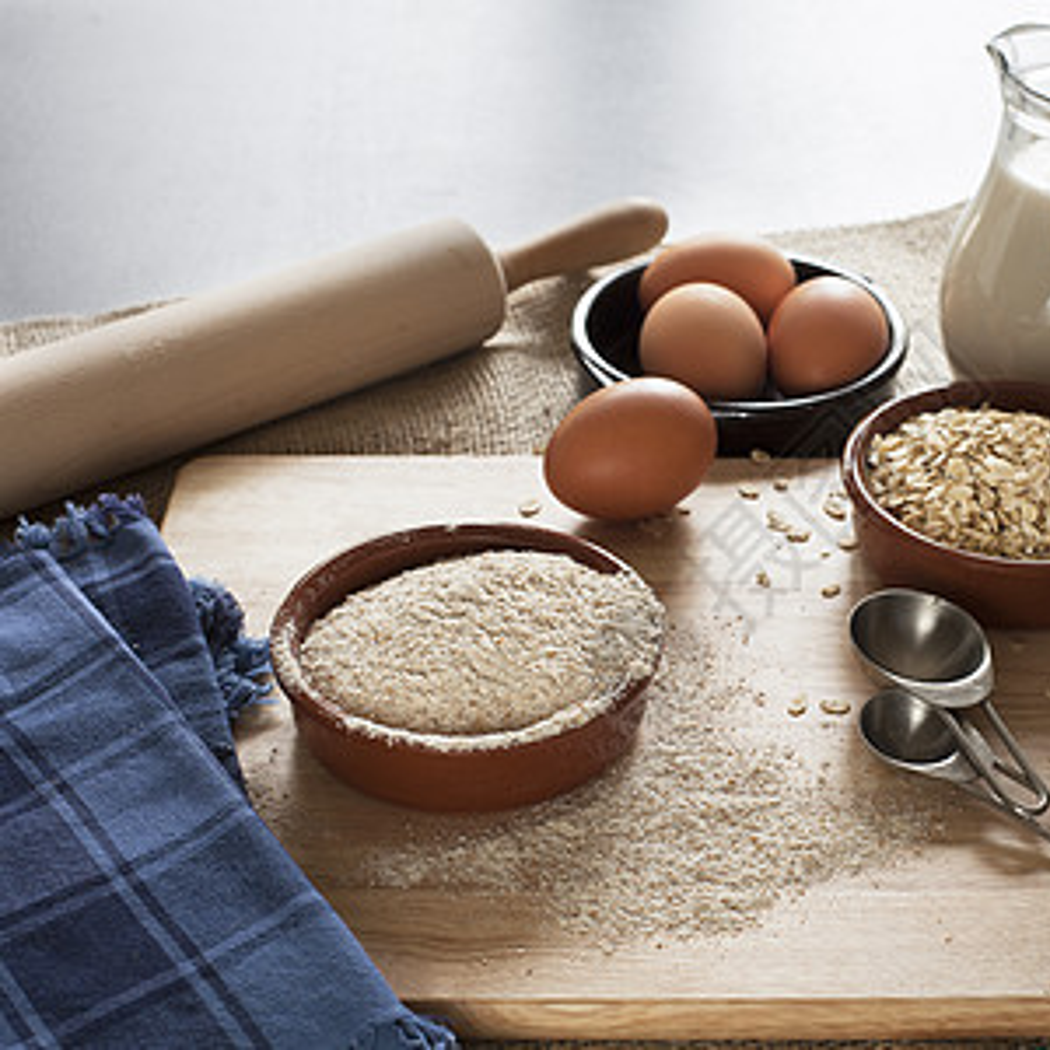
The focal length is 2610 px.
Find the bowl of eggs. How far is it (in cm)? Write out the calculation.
Location: (747, 341)
Endpoints: (579, 302), (897, 369)
Span in the image = √((897 − 579)² + (369 − 302)²) = 325 px
Real span ≈ 12.8 cm
Depth = focal length × real span ÷ span in the image = 2610 × 12.8 ÷ 325 = 102.8 cm
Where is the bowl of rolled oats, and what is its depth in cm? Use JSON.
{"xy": [1016, 498], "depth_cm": 92.2}
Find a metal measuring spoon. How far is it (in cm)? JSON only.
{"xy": [950, 761], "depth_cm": 85.2}
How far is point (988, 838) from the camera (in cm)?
83.3
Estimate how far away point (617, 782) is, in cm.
84.8
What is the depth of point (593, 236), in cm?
115.1
